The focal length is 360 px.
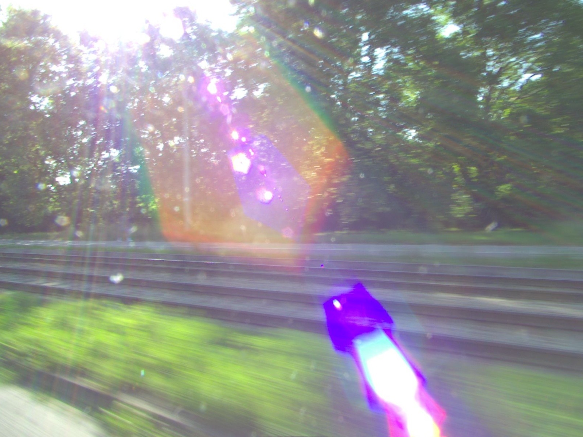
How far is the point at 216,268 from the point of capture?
1099 cm

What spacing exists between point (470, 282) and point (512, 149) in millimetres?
17518

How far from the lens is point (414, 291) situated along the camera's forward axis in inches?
260

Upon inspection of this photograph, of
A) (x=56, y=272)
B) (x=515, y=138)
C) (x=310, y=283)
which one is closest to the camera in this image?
(x=310, y=283)

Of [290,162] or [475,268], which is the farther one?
[290,162]

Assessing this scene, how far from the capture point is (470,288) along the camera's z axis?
7275mm

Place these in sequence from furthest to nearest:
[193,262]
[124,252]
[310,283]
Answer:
1. [124,252]
2. [193,262]
3. [310,283]

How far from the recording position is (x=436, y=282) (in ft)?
25.8

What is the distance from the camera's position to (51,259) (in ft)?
49.3

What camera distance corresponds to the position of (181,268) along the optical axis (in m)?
11.4

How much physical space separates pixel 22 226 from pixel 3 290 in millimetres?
38939

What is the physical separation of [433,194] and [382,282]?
14579mm

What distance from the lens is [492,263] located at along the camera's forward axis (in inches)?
345

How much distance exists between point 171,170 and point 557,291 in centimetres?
3183

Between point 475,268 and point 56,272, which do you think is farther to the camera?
point 56,272

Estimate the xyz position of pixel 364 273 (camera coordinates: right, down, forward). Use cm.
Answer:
(181, 131, 879)

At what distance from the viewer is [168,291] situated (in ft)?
25.1

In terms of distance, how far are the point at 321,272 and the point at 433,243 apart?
651 cm

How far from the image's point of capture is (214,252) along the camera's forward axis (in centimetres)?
1305

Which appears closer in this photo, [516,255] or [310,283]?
[310,283]

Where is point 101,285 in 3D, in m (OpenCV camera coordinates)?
(-4.45, 1.52, 8.40)

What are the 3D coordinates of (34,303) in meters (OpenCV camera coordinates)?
(-4.01, 1.28, 5.60)

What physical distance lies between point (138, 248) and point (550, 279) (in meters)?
15.5
